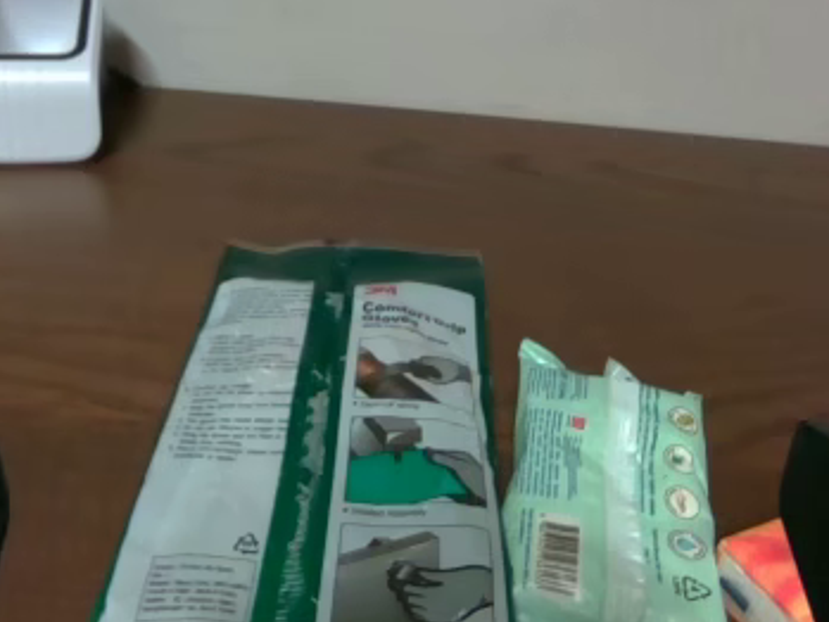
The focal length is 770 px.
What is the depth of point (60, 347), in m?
0.35
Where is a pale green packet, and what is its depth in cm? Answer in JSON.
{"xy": [609, 490], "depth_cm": 28.4}
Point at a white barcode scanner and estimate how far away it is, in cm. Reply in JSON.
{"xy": [29, 72], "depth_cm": 45.8}
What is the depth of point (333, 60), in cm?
60.1
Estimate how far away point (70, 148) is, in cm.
48.1
